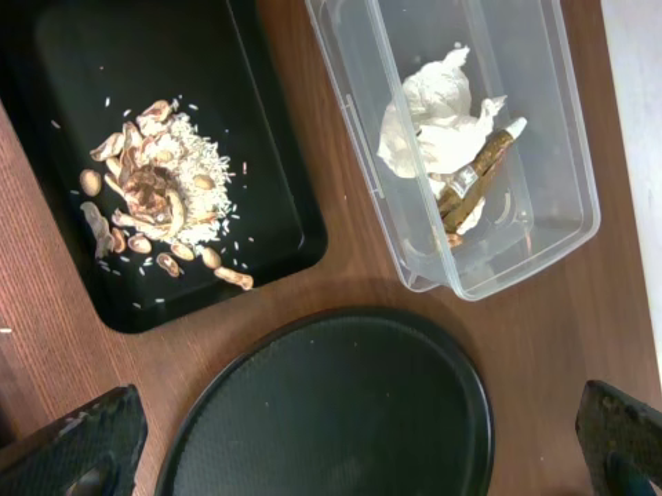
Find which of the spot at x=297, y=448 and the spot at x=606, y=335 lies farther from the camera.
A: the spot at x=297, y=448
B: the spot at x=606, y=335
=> B
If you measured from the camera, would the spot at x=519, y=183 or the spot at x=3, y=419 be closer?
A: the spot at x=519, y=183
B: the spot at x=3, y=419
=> B
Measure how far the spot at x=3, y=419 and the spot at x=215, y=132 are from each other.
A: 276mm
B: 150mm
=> A
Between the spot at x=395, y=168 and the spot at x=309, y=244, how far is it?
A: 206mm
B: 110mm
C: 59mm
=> B
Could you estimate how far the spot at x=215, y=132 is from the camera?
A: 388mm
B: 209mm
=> A
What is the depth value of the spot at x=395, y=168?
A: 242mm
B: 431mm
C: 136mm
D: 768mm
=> B
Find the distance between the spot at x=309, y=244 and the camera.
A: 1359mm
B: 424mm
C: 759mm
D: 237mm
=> B
